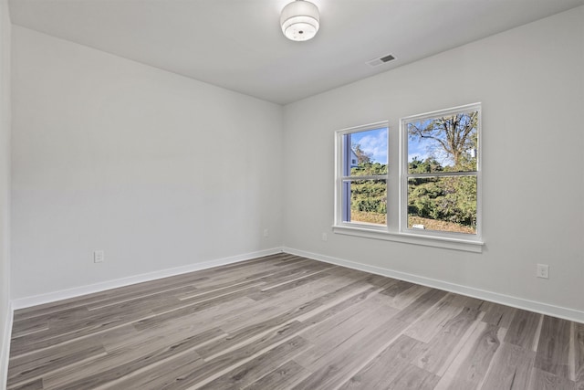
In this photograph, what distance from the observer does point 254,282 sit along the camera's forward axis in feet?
11.3

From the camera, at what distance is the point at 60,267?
2.90 metres

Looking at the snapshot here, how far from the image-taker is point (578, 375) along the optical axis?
1734 mm

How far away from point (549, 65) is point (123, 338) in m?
4.24

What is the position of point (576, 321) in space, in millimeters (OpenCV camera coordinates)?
(2400, 1063, 2400)

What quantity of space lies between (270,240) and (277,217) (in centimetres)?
42

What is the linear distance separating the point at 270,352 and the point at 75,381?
1.17 meters

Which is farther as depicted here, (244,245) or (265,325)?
(244,245)

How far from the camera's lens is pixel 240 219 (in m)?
4.48

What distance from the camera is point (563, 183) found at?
247cm

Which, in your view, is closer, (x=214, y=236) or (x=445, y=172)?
(x=445, y=172)

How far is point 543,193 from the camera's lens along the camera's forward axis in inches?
101

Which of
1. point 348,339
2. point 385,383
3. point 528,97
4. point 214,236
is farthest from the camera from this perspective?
point 214,236

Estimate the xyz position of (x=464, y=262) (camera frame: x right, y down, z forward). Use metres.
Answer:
(1.84, 0.72, 3.04)

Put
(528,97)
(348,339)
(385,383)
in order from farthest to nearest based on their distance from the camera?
(528,97)
(348,339)
(385,383)

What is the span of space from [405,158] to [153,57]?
3248mm

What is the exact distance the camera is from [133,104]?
337 centimetres

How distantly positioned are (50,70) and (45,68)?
0.14 ft

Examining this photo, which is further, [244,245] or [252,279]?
[244,245]

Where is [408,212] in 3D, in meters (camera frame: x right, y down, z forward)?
(1.46, 0.22, 3.57)

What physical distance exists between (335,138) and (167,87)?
2419 millimetres

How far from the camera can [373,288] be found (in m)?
3.24

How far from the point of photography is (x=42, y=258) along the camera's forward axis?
2.80 metres
